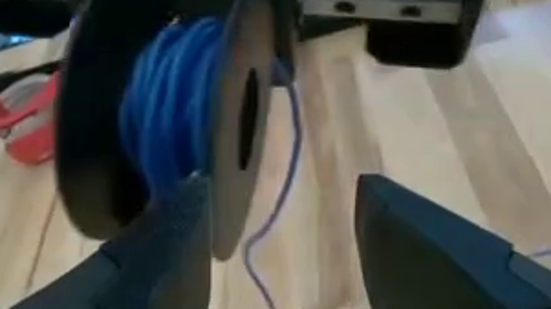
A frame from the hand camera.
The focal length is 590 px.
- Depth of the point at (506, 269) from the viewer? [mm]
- 72 mm
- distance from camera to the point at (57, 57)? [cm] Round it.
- 72 cm
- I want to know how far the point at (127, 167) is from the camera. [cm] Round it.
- 14 cm
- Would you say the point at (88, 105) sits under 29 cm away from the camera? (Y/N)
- Y
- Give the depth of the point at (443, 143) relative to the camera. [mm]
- 455 mm
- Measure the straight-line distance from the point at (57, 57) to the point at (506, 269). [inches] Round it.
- 28 in
